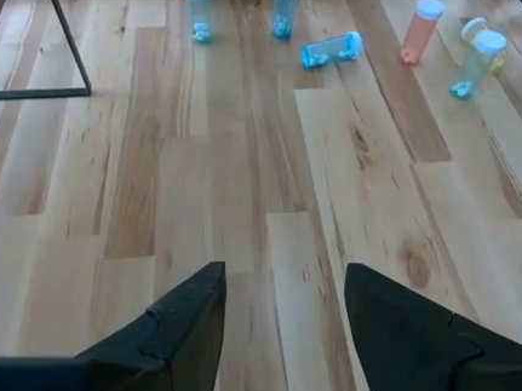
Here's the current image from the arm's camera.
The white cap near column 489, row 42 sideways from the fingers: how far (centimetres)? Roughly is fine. From here, 20 centimetres right.
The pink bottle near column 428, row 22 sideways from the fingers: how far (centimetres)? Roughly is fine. From here, 15 centimetres right.
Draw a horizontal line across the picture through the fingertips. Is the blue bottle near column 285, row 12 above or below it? The blue bottle near column 285, row 12 appears above the fingertips in the picture.
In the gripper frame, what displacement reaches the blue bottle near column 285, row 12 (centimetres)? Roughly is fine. You'd move 2 centimetres right, 11 centimetres up and 37 centimetres forward.
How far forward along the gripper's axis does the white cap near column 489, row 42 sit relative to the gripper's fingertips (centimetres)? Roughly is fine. 28 centimetres in the pointing direction.
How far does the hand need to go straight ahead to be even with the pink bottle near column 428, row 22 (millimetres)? Around 321 millimetres forward.
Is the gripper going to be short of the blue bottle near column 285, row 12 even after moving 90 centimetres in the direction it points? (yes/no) no
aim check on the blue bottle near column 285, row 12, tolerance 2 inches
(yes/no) no
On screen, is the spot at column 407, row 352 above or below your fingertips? The spot at column 407, row 352 appears below the fingertips in the picture.
